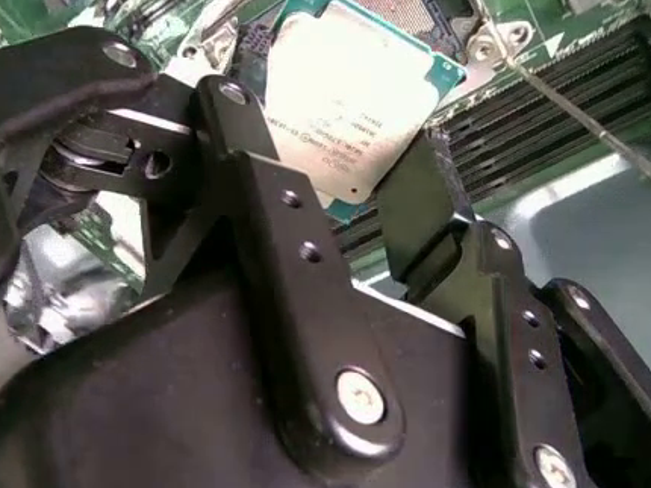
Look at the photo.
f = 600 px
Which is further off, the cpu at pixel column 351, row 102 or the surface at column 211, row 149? the cpu at pixel column 351, row 102
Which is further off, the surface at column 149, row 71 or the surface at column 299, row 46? the surface at column 299, row 46
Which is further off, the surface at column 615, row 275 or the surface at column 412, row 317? the surface at column 615, row 275
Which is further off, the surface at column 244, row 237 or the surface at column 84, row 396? the surface at column 244, row 237
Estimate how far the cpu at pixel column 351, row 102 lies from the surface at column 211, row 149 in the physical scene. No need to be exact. 6 cm
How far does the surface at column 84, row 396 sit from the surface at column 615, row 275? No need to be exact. 19 cm
